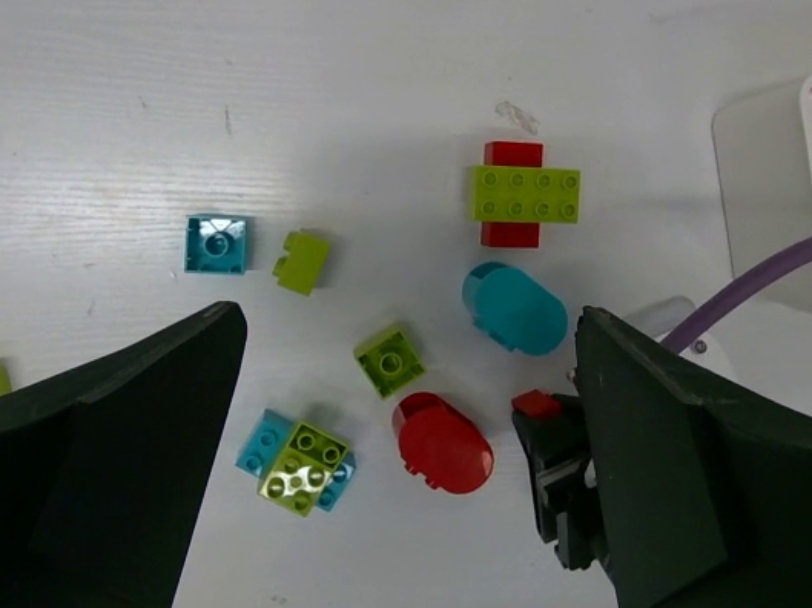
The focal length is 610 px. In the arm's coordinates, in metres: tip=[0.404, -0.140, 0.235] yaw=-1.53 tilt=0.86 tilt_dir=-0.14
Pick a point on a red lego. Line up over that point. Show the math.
Red lego: at (444, 449)
Where the gripper would land: (340, 264)
Gap right in the image ≈ 0.059 m
Gap up in the image ≈ -0.107 m
Image right, in the arm's axes = (cos(yaw), sin(yaw)) = (cos(-1.53), sin(-1.53)) = (0.041, -0.999)
Image up, in the arm's axes = (-sin(yaw), cos(yaw)) = (0.999, 0.041)
Move = gap right × image right + gap up × image up = 0.059 × (0.041, -0.999) + (-0.107) × (0.999, 0.041) = (-0.104, -0.063) m
Target = tip + move = (0.404, -0.140) + (-0.104, -0.063) = (0.300, -0.203) m
Distance to move = √((-0.104)² + (-0.063)²) = 0.122 m
Lined up before moving (within 0.02 m)? 0.122 ≥ 0.02, so no
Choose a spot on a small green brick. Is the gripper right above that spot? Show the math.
Small green brick: at (508, 192)
Where the gripper would land: (340, 264)
Gap right in the image ≈ 0.092 m
Gap up in the image ≈ 0.042 m
Image right, in the arm's axes = (cos(yaw), sin(yaw)) = (cos(-1.53), sin(-1.53)) = (0.041, -0.999)
Image up, in the arm's axes = (-sin(yaw), cos(yaw)) = (0.999, 0.041)
Move = gap right × image right + gap up × image up = 0.092 × (0.041, -0.999) + 0.042 × (0.999, 0.041) = (0.046, -0.090) m
Target = tip + move = (0.404, -0.140) + (0.046, -0.090) = (0.450, -0.230) m
Distance to move = √(0.046² + (-0.090)²) = 0.101 m
Lined up (within 0.02 m)? 0.101 ≥ 0.02, so no
